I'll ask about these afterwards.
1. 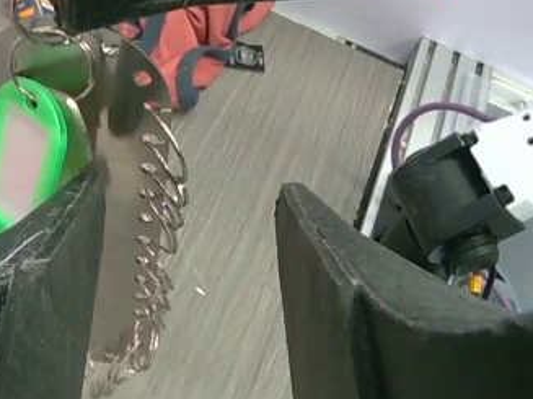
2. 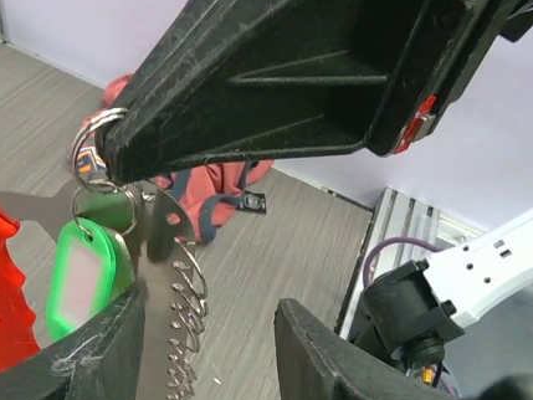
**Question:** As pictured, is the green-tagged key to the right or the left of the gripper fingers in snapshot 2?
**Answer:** Left.

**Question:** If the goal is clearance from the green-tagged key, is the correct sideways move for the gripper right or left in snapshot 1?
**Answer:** Right.

